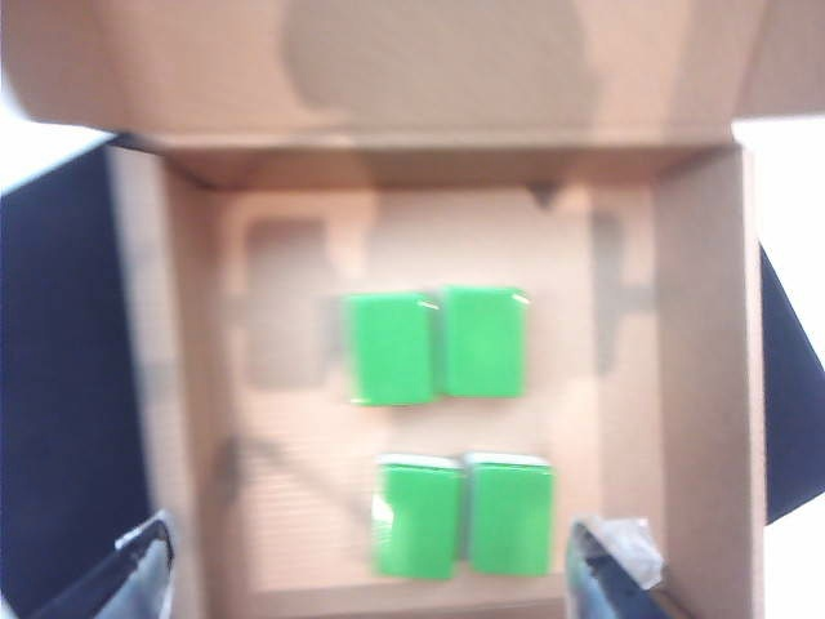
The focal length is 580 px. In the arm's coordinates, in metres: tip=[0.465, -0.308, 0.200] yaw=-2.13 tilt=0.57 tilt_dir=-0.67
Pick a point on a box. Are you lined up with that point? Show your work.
Box: at (543, 147)
Spot straight below the gripper: (373, 419)
Offset right in the picture ≈ 0.054 m
Offset up in the picture ≈ 0.100 m
Picture right, in the arm's axes = (cos(yaw), sin(yaw)) = (cos(-2.13), sin(-2.13)) = (-0.531, -0.848)
Picture up, in the arm's axes = (-sin(yaw), cos(yaw)) = (0.848, -0.531)
Move = offset right × picture right + offset up × picture up = 0.054 × (-0.531, -0.848) + 0.100 × (0.848, -0.531) = (0.056, -0.099) m
Goal = tip + move = (0.465, -0.308) + (0.056, -0.099) = (0.521, -0.407) m
Distance to move = √(0.056² + (-0.099)²) = 0.114 m
Lined up (within 0.02 m)? 0.114 ≥ 0.02, so no
